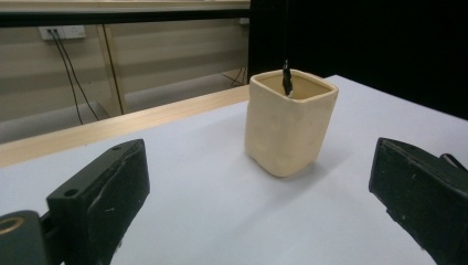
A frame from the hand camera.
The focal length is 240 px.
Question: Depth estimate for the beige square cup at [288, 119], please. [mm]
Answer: 246 millimetres

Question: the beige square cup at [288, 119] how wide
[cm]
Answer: 9.7 centimetres

